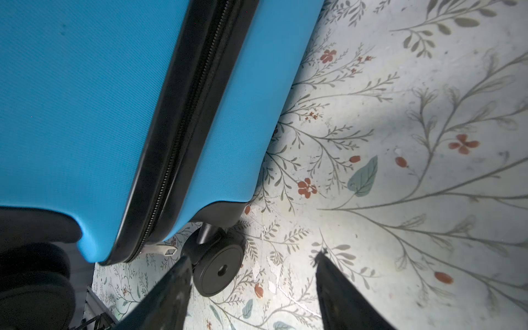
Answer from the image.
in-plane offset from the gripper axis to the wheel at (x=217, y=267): Left 3.6 cm and down 8.7 cm
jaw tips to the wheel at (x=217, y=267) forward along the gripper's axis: 6.1 cm
